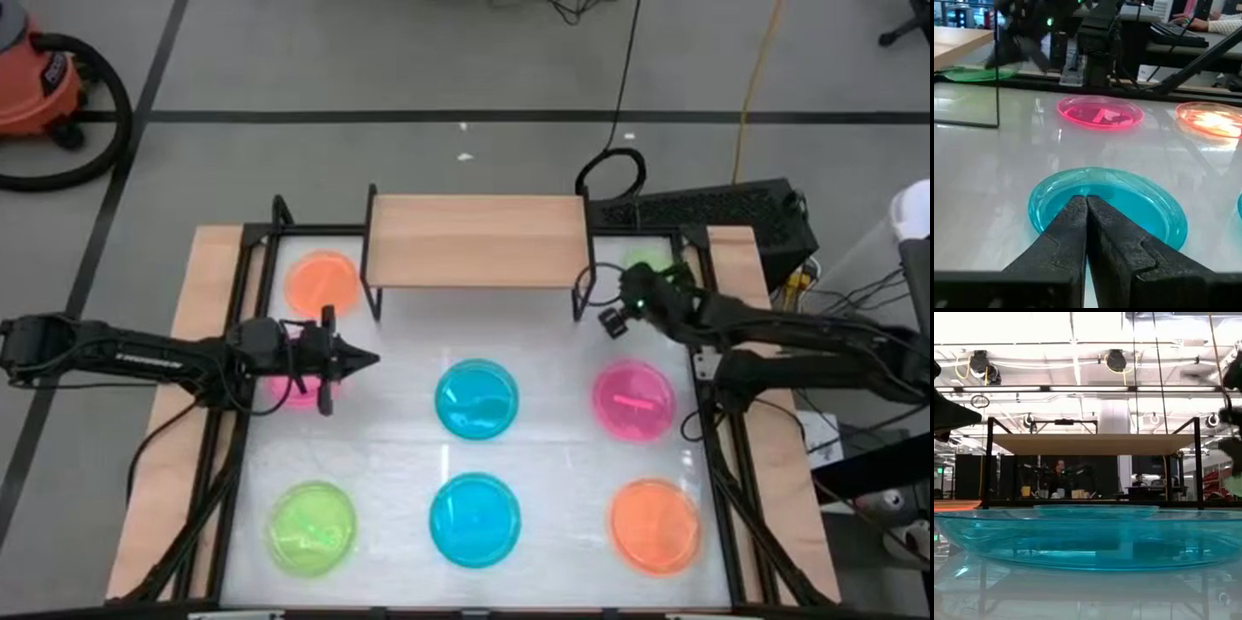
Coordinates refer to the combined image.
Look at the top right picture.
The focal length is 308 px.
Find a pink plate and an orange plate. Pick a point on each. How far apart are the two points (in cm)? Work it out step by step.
Pink plate: pixel (1101, 112), depth ≈ 56.0 cm
Orange plate: pixel (1222, 119), depth ≈ 56.2 cm
Difference across the image ≈ 22.5 cm
Depth difference = 56.2 - 56.0 = 0.2 cm
Straight-line distance = √(difference across the image² + depth difference²) = √(22.5² + 0.2²) = 22.5 cm
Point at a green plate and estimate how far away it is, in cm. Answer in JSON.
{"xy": [977, 74], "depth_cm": 69.6}
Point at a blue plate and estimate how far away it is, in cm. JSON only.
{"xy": [1139, 200], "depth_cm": 33.1}
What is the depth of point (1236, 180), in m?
0.393
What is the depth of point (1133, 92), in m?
0.660
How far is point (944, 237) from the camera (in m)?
0.277
